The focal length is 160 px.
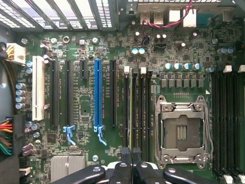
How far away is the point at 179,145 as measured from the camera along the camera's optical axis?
0.726ft

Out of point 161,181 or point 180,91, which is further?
point 180,91

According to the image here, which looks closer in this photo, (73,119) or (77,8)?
(77,8)

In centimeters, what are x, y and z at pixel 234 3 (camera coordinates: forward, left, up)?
(19.1, -13.5, 10.6)

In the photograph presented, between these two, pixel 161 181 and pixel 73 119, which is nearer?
pixel 161 181

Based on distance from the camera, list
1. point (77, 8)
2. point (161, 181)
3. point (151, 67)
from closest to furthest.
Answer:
point (161, 181)
point (77, 8)
point (151, 67)

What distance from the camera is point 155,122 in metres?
0.22

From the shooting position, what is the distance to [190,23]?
199 millimetres

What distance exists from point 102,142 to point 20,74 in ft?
0.49

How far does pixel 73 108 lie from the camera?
8.84 inches

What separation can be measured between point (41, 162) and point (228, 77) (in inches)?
11.35

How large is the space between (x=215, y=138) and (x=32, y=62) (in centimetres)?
28.0

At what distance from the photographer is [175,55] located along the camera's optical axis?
0.745 ft

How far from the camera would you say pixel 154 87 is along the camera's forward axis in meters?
0.23

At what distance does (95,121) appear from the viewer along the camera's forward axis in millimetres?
216

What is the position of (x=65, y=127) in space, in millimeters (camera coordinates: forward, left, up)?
(209, 75, -47)

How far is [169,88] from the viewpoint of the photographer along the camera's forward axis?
0.23 metres

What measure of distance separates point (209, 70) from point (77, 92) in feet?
0.61

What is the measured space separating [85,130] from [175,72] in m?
0.15

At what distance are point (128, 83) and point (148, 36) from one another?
0.219 ft

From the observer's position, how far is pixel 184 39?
228 mm

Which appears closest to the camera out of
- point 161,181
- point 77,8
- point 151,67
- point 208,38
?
point 161,181

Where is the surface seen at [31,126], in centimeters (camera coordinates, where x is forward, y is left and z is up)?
(21.7, 12.6, -4.8)
